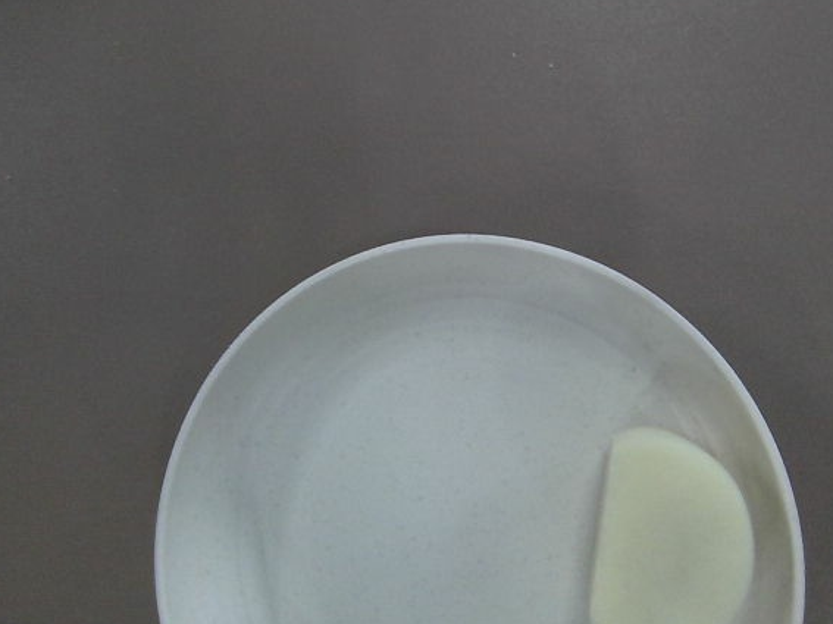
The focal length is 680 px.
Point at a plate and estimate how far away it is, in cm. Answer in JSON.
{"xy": [278, 334], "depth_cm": 23.1}
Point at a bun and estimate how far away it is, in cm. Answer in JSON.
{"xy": [676, 552], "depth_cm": 21.8}
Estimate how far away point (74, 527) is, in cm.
25.2
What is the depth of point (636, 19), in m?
0.253
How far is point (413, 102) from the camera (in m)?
0.260
